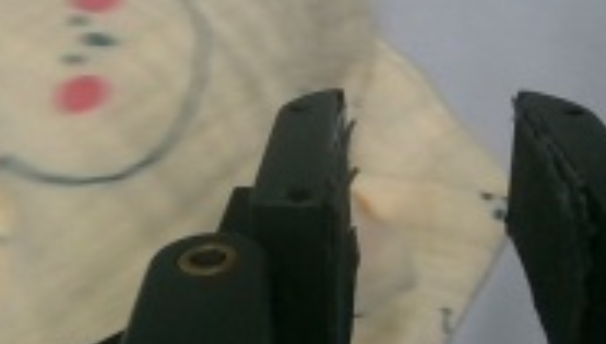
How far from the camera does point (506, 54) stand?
207 millimetres

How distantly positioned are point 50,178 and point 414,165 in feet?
0.30

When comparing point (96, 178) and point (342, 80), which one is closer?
point (96, 178)

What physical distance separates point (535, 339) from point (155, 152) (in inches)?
4.30

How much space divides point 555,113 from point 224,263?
2.14 inches

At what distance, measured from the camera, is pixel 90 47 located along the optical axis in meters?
0.17

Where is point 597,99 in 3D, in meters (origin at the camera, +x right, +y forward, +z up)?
(0.088, 0.203, 0.021)

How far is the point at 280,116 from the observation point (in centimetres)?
10.7

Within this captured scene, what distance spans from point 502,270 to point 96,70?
11.5 centimetres

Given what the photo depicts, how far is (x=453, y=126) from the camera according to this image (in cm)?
20.1

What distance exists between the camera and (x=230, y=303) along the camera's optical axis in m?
0.07

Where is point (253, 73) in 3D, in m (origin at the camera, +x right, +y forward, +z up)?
(-0.011, 0.174, 0.024)

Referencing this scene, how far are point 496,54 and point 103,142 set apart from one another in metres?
0.11

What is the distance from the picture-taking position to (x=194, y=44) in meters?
0.17

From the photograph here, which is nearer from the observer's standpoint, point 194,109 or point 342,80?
point 194,109

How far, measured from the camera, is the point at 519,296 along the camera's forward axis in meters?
0.19

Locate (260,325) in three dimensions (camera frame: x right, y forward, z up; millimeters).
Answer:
(-4, 68, -14)

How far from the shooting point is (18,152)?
16.5cm

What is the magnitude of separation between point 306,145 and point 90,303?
8.0cm

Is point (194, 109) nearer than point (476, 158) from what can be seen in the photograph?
Yes

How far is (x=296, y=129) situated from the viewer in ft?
0.33
